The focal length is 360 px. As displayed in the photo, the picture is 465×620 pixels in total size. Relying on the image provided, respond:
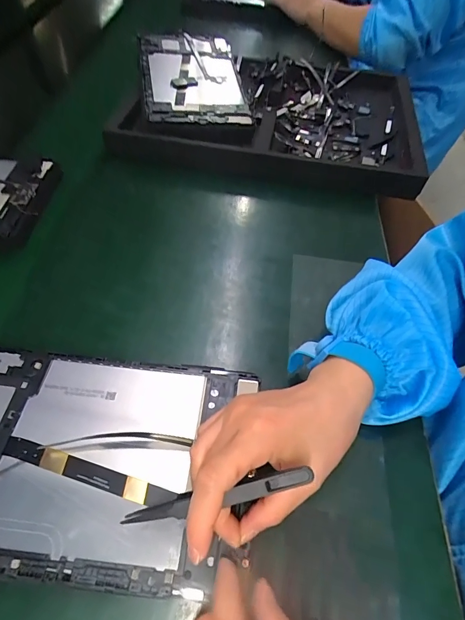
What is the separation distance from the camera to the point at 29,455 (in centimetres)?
26.4

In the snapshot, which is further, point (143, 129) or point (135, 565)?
point (143, 129)

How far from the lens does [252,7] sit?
1082 mm

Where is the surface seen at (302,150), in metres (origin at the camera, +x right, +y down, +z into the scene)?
(0.102, -0.231, 0.523)

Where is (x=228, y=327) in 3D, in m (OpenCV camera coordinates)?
(-0.004, 0.018, 0.360)

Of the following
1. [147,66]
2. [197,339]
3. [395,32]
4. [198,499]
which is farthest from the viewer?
[395,32]

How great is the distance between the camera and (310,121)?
1.877ft

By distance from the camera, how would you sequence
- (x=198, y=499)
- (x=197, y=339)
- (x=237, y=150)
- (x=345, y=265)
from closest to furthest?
(x=198, y=499), (x=197, y=339), (x=345, y=265), (x=237, y=150)

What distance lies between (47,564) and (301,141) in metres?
0.56

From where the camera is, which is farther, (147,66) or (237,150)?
(147,66)

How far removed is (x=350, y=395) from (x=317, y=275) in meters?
0.18

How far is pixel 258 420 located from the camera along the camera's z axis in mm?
219

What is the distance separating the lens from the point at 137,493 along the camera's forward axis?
25.1 centimetres

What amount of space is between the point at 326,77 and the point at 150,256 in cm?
48.6

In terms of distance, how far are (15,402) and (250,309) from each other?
0.728ft

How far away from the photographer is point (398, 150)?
1.707 ft

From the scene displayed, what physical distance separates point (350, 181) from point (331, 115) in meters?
0.16

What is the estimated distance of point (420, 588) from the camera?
250 mm

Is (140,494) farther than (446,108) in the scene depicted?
No

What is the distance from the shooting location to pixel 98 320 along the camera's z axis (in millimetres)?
357

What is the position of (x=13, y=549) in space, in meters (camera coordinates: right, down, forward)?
(-0.140, 0.153, 0.231)

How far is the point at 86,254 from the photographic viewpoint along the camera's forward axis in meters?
0.41

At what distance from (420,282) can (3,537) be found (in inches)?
14.22
